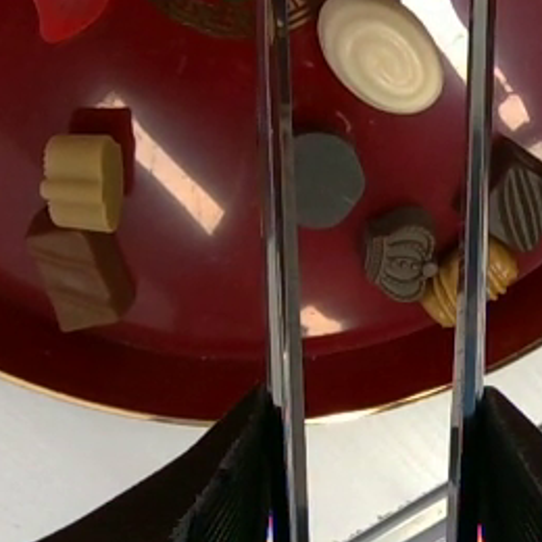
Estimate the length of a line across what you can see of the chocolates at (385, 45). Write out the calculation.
Actual span ≈ 2.6 cm
Endpoints: (345, 87), (414, 17)
Span in the image = sqrt((414 - 345)^2 + (87 - 17)^2) = 98 px
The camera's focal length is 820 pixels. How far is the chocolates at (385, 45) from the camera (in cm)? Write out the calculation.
Distance from the camera = focal length * actual span / span in the image = 820 * 2.6 / 98 = 21.8 cm
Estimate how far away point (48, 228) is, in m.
0.235
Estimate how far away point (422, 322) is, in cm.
27.2
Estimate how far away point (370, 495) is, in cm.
31.4
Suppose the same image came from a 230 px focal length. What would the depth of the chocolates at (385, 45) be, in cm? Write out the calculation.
Distance from the camera = focal length * actual span / span in the image = 230 * 2.6 / 98 = 6.1 cm
